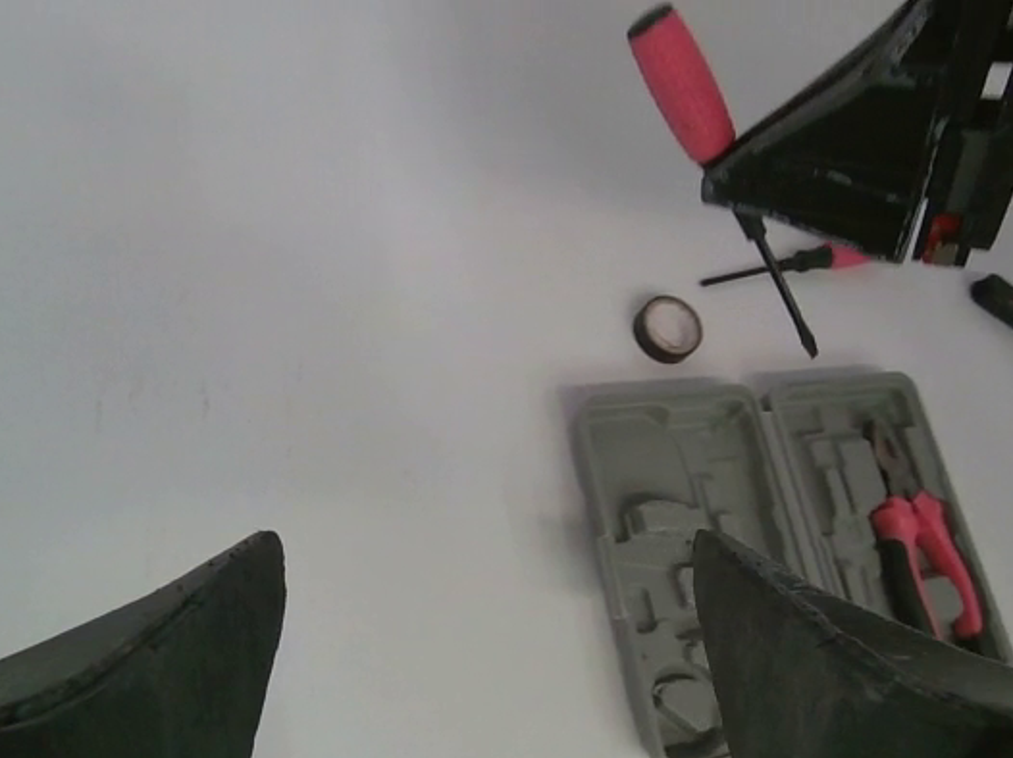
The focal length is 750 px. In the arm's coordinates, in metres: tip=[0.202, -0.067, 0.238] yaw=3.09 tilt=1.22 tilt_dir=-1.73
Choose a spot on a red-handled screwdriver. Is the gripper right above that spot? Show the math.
Red-handled screwdriver: at (667, 50)
Going straight down, the gripper lands at: (356, 647)
Gap right in the picture: about 0.075 m
Gap up in the picture: about 0.189 m
Picture right, in the arm's axes = (cos(yaw), sin(yaw)) = (cos(3.09), sin(3.09)) = (-0.999, 0.052)
Picture up, in the arm's axes = (-sin(yaw), cos(yaw)) = (-0.052, -0.999)
Move = gap right * picture right + gap up * picture up = 0.075 * (-0.999, 0.052) + 0.189 * (-0.052, -0.999) = (-0.085, -0.185) m
Goal = tip + move = (0.202, -0.067) + (-0.085, -0.185) = (0.117, -0.252) m
Length of the move = sqrt((-0.085)^2 + (-0.185)^2) = 0.204 m
Lined up (within 0.02 m)? 0.204 >= 0.02, so no
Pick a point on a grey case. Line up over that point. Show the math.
Grey case: at (777, 474)
Going straight down, the gripper lands at: (356, 647)
Gap right in the picture: about 0.236 m
Gap up in the picture: about 0.100 m
Picture right, in the arm's axes = (cos(yaw), sin(yaw)) = (cos(3.09), sin(3.09)) = (-0.999, 0.052)
Picture up, in the arm's axes = (-sin(yaw), cos(yaw)) = (-0.052, -0.999)
Move = gap right * picture right + gap up * picture up = 0.236 * (-0.999, 0.052) + 0.100 * (-0.052, -0.999) = (-0.241, -0.088) m
Goal = tip + move = (0.202, -0.067) + (-0.241, -0.088) = (-0.039, -0.155) m
Length of the move = sqrt((-0.241)^2 + (-0.088)^2) = 0.257 m
Lined up already (within 0.02 m)? 0.257 >= 0.02, so no
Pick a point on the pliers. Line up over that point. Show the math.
Pliers: at (909, 522)
Going straight down, the gripper lands at: (356, 647)
Gap right in the picture: about 0.326 m
Gap up in the picture: about 0.076 m
Picture right, in the arm's axes = (cos(yaw), sin(yaw)) = (cos(3.09), sin(3.09)) = (-0.999, 0.052)
Picture up, in the arm's axes = (-sin(yaw), cos(yaw)) = (-0.052, -0.999)
Move = gap right * picture right + gap up * picture up = 0.326 * (-0.999, 0.052) + 0.076 * (-0.052, -0.999) = (-0.330, -0.059) m
Goal = tip + move = (0.202, -0.067) + (-0.330, -0.059) = (-0.128, -0.126) m
Length of the move = sqrt((-0.330)^2 + (-0.059)^2) = 0.335 m
Lined up already (within 0.02 m)? 0.335 >= 0.02, so no
